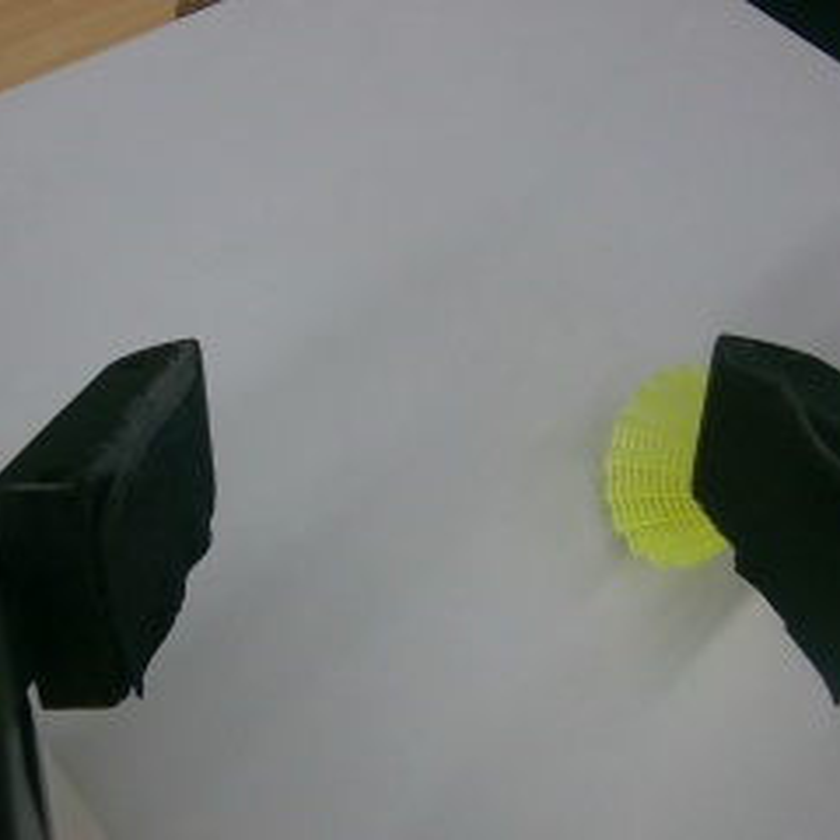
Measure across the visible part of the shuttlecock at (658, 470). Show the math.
Physical span ~ 6.6 cm
Edges: (648, 380), (670, 564)
Span in pixels = sqrt((670 - 648)**2 + (564 - 380)**2) = 185 px
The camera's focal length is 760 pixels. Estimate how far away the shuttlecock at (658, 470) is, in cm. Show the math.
Depth = focal length * physical span / span in pixels = 760 * 6.6 / 185 = 27.1 cm
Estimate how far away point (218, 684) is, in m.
0.230
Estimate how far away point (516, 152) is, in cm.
36.4
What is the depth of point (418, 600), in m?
0.252
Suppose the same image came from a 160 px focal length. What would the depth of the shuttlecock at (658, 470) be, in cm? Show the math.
Depth = focal length * physical span / span in pixels = 160 * 6.6 / 185 = 5.7 cm
